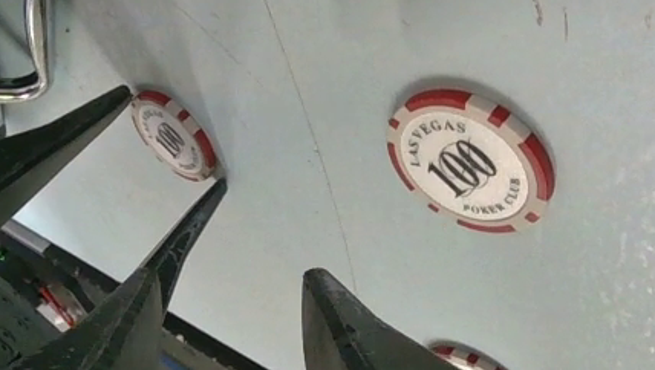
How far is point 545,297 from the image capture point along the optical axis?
176mm

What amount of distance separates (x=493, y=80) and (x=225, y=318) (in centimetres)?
23.8

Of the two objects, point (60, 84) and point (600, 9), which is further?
point (60, 84)

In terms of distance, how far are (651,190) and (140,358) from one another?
0.331ft

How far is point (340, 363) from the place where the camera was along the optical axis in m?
0.092

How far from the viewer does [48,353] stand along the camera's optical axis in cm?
8.9

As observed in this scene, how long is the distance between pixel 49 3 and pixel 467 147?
0.155 m

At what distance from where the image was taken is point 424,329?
0.224m

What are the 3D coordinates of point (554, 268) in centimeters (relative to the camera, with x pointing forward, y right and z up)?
(16.7, 5.3, -2.0)

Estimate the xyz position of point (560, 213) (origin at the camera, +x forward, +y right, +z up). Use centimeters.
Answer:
(15.4, 5.0, -0.6)

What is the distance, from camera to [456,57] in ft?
0.464

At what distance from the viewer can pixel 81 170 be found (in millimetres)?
328

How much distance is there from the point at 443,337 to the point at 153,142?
0.126 metres

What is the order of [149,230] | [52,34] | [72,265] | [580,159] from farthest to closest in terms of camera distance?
[72,265], [149,230], [52,34], [580,159]

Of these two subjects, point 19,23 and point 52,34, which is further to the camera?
point 19,23

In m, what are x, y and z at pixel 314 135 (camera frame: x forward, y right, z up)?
(0.189, -0.004, 0.014)

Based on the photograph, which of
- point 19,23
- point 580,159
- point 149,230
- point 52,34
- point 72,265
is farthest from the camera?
point 72,265

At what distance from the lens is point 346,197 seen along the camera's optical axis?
0.656 ft

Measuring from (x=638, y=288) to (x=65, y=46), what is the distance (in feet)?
0.679

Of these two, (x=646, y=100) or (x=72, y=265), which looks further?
(x=72, y=265)

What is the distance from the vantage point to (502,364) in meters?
0.209

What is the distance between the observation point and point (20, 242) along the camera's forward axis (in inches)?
21.30

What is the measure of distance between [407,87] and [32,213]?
1.247ft
